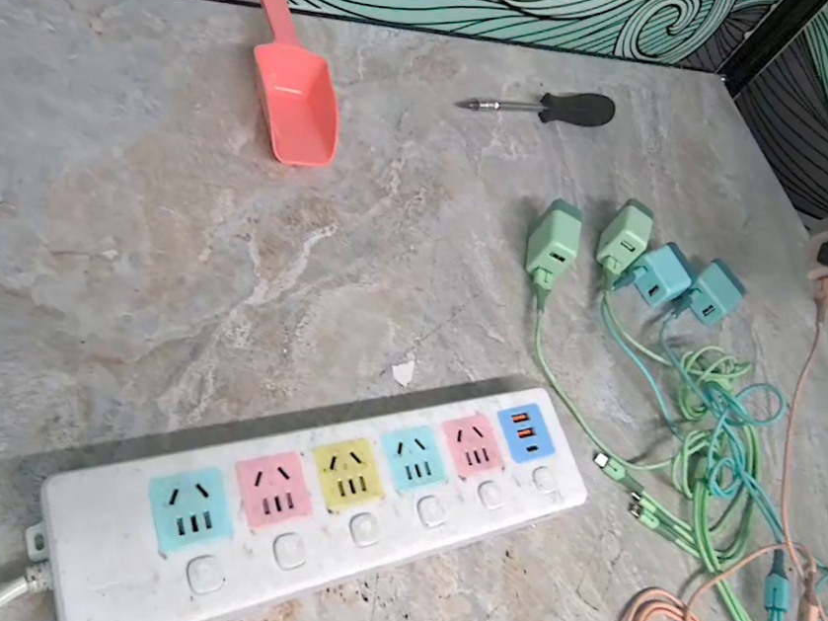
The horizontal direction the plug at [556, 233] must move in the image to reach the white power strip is left.
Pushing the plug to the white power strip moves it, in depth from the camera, closer
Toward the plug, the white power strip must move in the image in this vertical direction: up.
